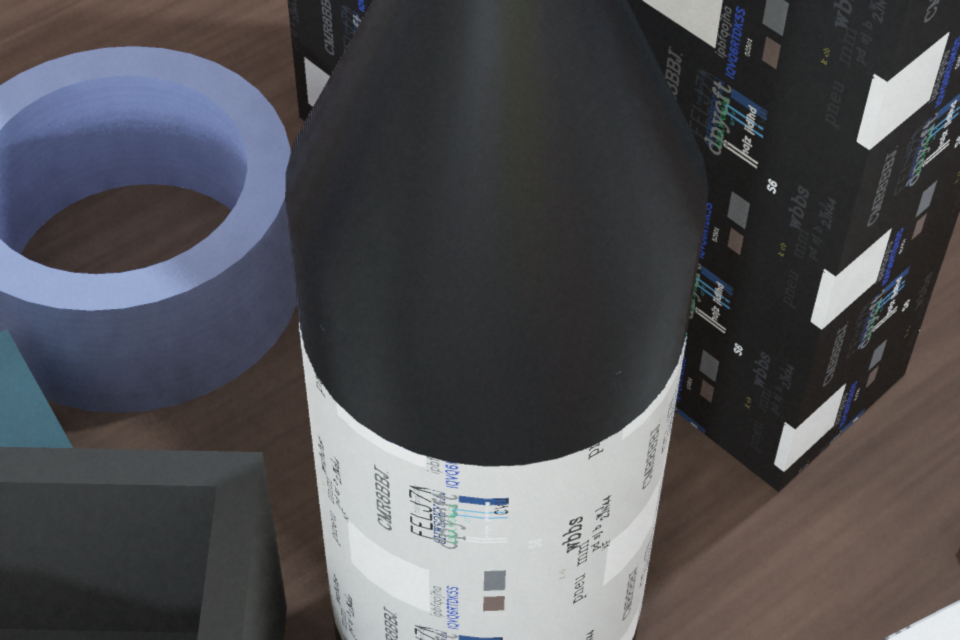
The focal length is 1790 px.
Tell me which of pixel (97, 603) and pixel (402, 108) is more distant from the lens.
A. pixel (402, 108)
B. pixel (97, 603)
B
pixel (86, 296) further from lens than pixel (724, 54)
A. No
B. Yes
B
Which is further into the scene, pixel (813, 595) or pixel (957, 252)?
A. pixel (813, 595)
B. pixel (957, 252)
B
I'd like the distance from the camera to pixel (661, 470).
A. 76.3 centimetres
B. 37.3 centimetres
B
